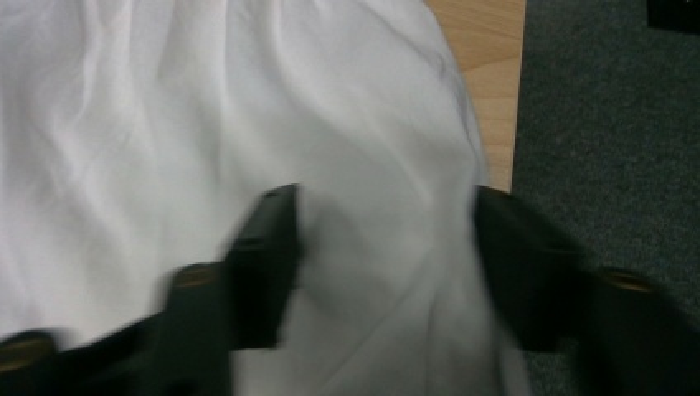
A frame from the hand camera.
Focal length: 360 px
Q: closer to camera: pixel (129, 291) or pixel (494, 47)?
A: Closer: pixel (129, 291)
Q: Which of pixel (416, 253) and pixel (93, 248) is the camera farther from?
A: It's pixel (93, 248).
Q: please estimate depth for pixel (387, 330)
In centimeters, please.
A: Pixel (387, 330) sits about 9.3 cm away.
